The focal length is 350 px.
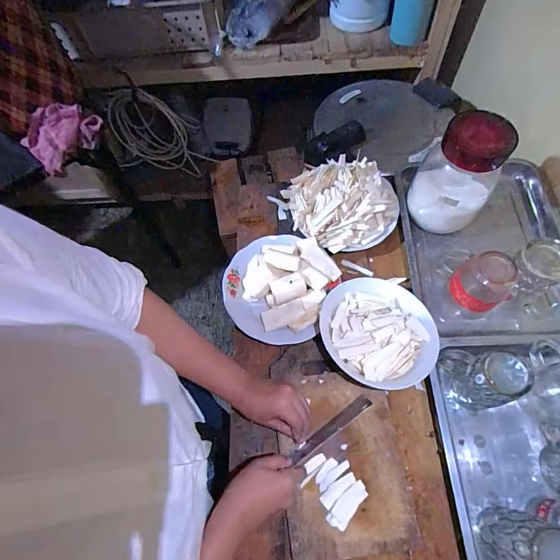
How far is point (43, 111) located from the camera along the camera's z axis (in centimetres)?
92.3

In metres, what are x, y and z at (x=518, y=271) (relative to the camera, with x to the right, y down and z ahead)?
(0.370, -0.013, 0.547)

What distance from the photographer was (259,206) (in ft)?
2.505

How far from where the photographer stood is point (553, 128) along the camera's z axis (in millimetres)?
716

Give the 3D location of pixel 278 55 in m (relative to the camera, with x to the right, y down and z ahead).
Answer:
(-0.005, -0.668, 1.051)

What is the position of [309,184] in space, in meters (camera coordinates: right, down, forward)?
(0.058, -0.186, 0.689)

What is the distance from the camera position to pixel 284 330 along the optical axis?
0.600 metres

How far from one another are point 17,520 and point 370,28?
1314mm

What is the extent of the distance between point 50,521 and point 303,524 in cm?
41.5

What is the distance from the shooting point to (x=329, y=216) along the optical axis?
0.659 m

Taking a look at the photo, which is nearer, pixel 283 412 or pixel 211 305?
pixel 283 412

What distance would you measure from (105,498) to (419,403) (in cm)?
49.8

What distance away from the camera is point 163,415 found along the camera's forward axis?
277 mm

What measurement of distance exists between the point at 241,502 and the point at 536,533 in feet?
1.118

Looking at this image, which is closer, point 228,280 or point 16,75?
point 228,280

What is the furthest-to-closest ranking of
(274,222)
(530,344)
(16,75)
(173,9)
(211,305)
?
(211,305), (173,9), (16,75), (274,222), (530,344)

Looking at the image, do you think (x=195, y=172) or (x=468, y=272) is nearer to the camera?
(x=468, y=272)

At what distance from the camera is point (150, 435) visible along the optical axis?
0.835 feet

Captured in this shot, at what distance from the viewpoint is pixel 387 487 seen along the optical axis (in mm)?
513

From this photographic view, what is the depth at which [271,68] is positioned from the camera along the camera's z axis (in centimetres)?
108.4

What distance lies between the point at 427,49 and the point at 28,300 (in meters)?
1.216

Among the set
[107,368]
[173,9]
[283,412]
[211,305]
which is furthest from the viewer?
[211,305]

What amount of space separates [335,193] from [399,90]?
53.5 cm
